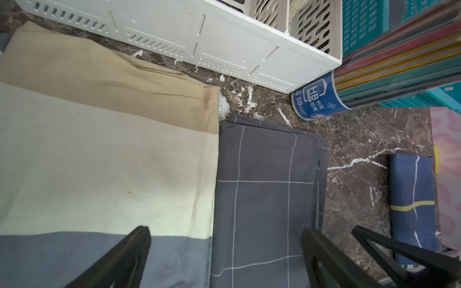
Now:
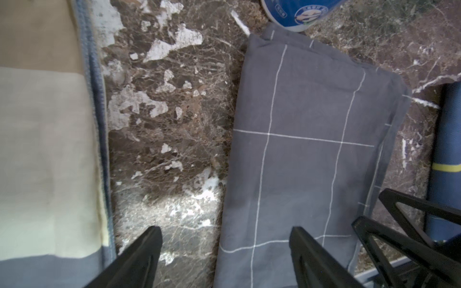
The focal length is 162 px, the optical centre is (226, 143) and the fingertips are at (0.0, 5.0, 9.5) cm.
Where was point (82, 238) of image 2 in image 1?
[206, 225]
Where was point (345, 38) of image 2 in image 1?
[332, 124]
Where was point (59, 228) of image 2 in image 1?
[196, 217]
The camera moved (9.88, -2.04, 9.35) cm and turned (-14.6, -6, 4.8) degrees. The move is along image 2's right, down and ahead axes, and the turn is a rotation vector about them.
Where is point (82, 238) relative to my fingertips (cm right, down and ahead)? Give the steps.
Match in image 1: (206, 225)
Lens distortion: small
Corrected for the turn = (206, 225) rotated by (14.6, 6, -4.8) degrees = (229, 178)
Parallax in x = 229 - 82 = 147 px
Pixels from centre = 229 - 226 = 3 px
Depth = (focal length × move right - pixels from centre × move ahead) / parallax = (162 × 9.88 - 3 × 9.35) / 147 = (1600.56 - 28.05) / 147 = 1572.51 / 147 = 10.7 cm
Right of the camera ≈ -9.5 cm
Down from the camera ≈ 5.9 cm
Offset = (right, down, depth) - fingertips = (-9.5, 5.9, 10.7) - (0.0, 5.0, 9.5) = (-9.5, 0.9, 1.2) cm
Between the fingers? no
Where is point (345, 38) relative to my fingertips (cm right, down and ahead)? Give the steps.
Match in image 1: (332, 124)
Lens distortion: small, but non-square pixels can throw off triangulation
Estimated depth ≈ 17.0 cm
Right of the camera ≈ 12.7 cm
Down from the camera ≈ -10.4 cm
Offset = (right, down, depth) - fingertips = (12.7, -10.4, 17.0) - (0.0, 5.0, 9.5) = (12.7, -15.4, 7.5) cm
Between the fingers? no
